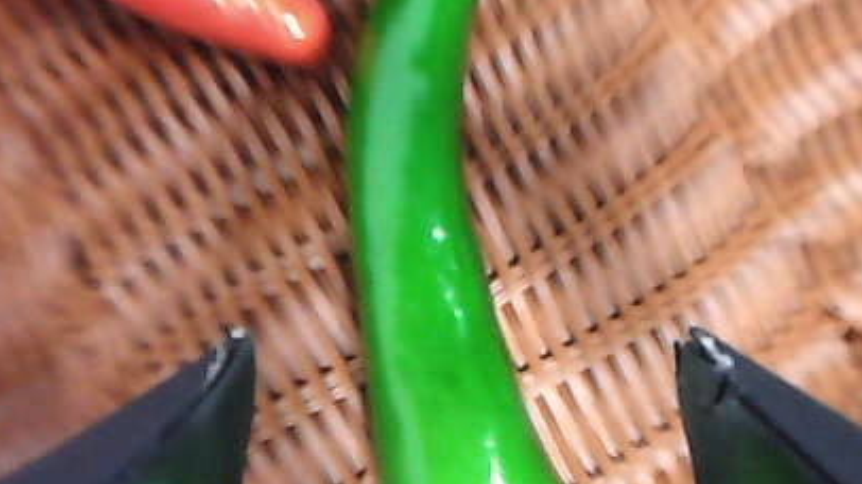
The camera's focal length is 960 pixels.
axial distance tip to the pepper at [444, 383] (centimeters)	3
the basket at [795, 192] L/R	right
